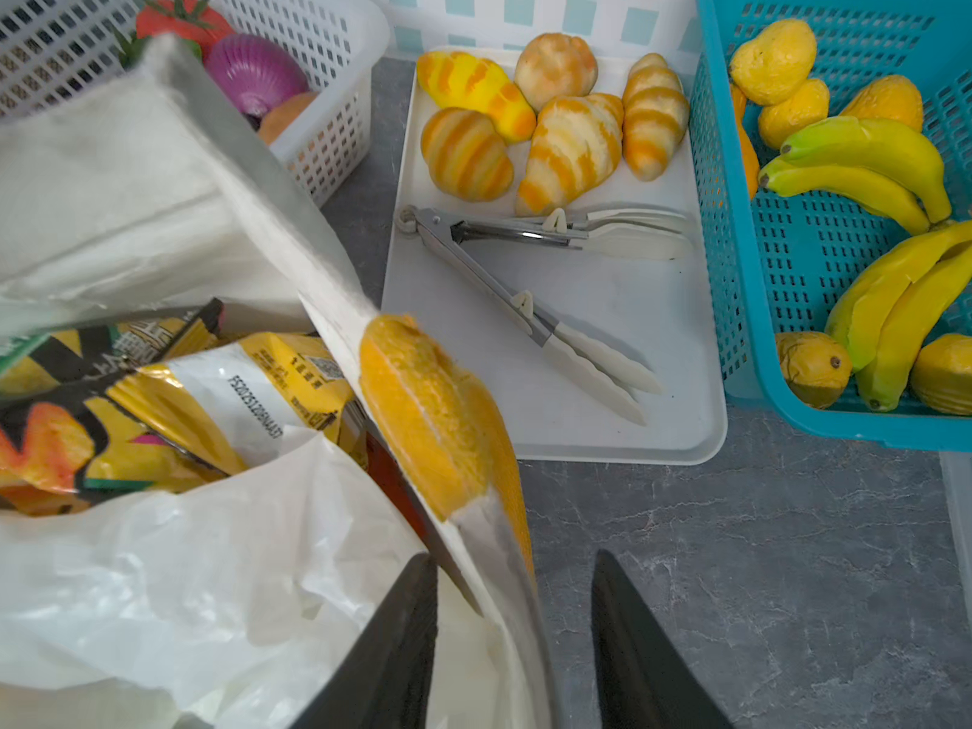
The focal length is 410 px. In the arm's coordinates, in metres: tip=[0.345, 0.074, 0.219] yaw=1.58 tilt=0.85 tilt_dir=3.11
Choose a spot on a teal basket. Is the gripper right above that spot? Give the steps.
Teal basket: pixel (788, 249)
Where the gripper would land: (496, 542)
Offset right in the picture ≈ 0.264 m
Offset up in the picture ≈ 0.226 m
Picture right, in the arm's axes = (cos(yaw), sin(yaw)) = (cos(1.58), sin(1.58)) = (-0.009, 1.000)
Picture up, in the arm's axes = (-sin(yaw), cos(yaw)) = (-1.000, -0.009)
Move = offset right × picture right + offset up × picture up = 0.264 × (-0.009, 1.000) + 0.226 × (-1.000, -0.009) = (-0.228, 0.262) m
Goal = tip + move = (0.345, 0.074) + (-0.228, 0.262) = (0.117, 0.336) m
Distance to move = √((-0.228)² + 0.262²) = 0.347 m
Lined up (within 0.02 m)? 0.347 ≥ 0.02, so no
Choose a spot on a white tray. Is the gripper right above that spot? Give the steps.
White tray: pixel (639, 305)
Where the gripper would land: (496, 542)
Offset right in the picture ≈ 0.120 m
Offset up in the picture ≈ 0.171 m
Picture right, in the arm's axes = (cos(yaw), sin(yaw)) = (cos(1.58), sin(1.58)) = (-0.009, 1.000)
Picture up, in the arm's axes = (-sin(yaw), cos(yaw)) = (-1.000, -0.009)
Move = offset right × picture right + offset up × picture up = 0.120 × (-0.009, 1.000) + 0.171 × (-1.000, -0.009) = (-0.172, 0.118) m
Goal = tip + move = (0.345, 0.074) + (-0.172, 0.118) = (0.173, 0.192) m
Distance to move = √((-0.172)² + 0.118²) = 0.209 m
Lined up (within 0.02 m)? 0.209 ≥ 0.02, so no
